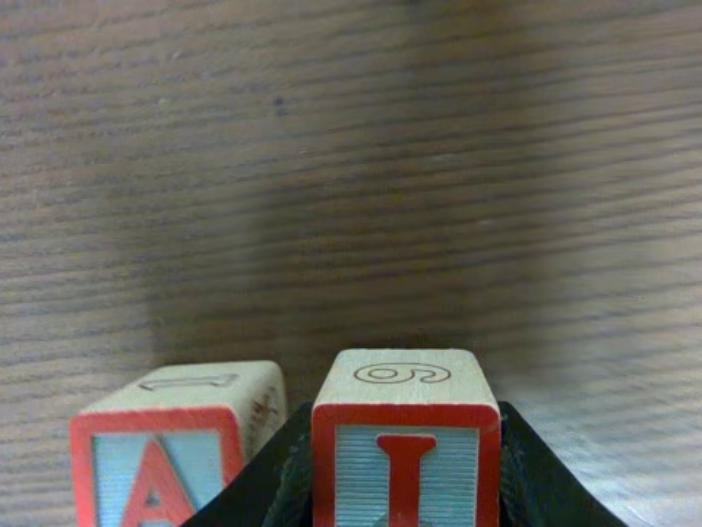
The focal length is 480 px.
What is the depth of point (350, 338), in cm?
11.0
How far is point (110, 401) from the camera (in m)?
0.086
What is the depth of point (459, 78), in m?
0.107
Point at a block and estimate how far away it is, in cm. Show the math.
Pixel: (404, 410)
Edges: (312, 438), (499, 438)
Size in pixels = 499 - 312 = 187 px
Actual size ≈ 2.9 cm
Distance = focal length × actual size / size in pixels = 480 × 2.9 / 187 = 7.4 cm
